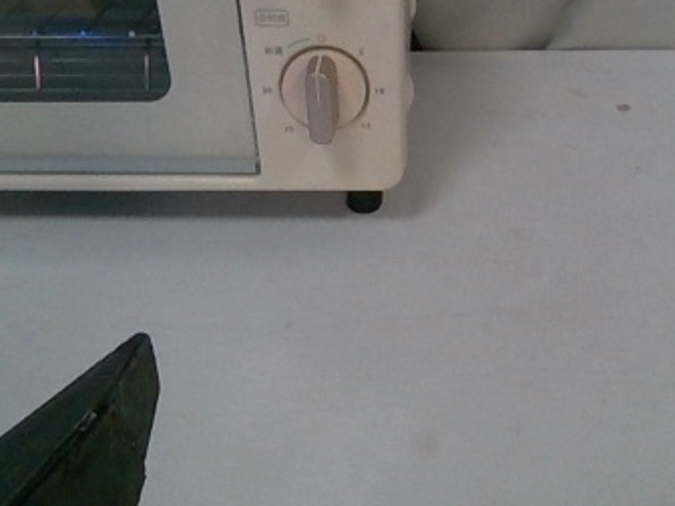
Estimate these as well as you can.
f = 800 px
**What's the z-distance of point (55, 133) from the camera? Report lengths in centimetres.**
35.0 cm

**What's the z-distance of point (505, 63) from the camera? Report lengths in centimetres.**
52.0 cm

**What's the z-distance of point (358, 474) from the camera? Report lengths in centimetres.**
26.8 cm

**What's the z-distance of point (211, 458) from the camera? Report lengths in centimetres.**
27.8 cm

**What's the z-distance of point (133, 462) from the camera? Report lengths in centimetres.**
9.6 cm

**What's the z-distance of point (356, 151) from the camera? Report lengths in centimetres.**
34.0 cm

